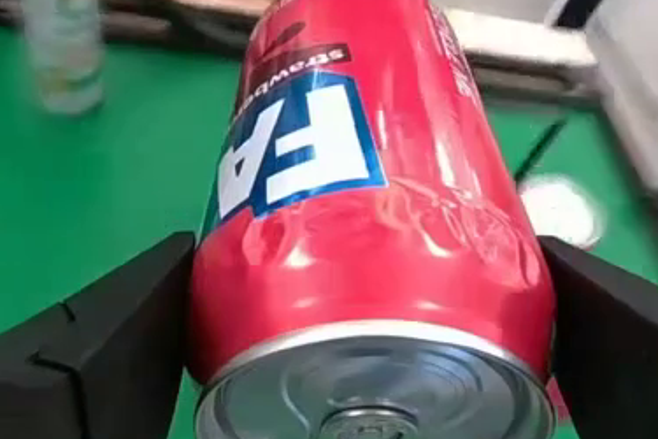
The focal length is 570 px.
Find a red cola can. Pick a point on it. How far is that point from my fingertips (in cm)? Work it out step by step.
Where the fingertips would meet: at (367, 262), depth: about 10.9 cm
Red cola can: at (372, 297), depth: about 7.5 cm
Ahead = object depth - fingertip depth = 7.5 - 10.9 = -3.4 cm
Right of the fingertips: about -0.3 cm
Down from the fingertips: about -0.1 cm
Straight-line distance = sqrt(ahead^2 + right^2 + down^2) = sqrt((-3.4)^2 + (-0.3)^2 + (-0.1)^2) = 3.4 cm
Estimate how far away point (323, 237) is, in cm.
8.1
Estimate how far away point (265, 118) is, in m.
0.107
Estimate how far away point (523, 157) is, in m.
0.650
